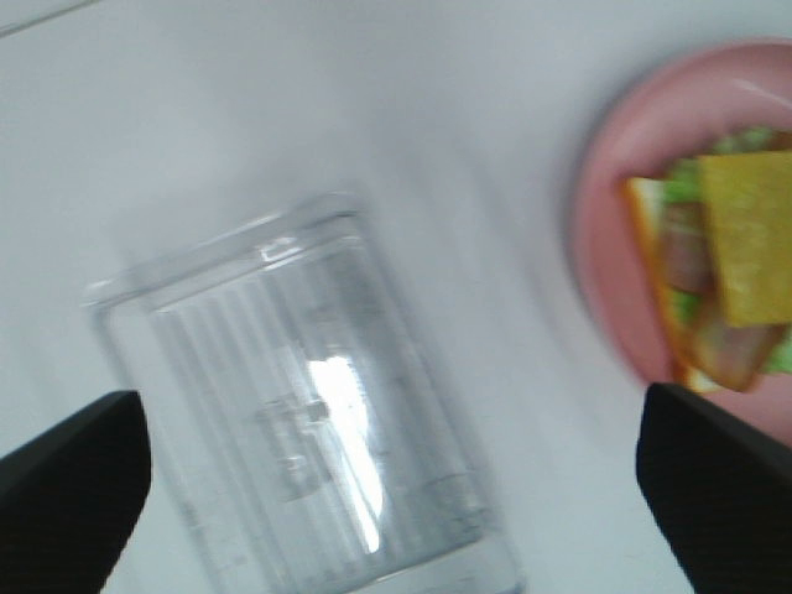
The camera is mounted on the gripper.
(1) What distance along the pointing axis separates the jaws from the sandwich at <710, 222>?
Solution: 17.7 centimetres.
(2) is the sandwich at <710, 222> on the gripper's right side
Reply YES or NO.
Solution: YES.
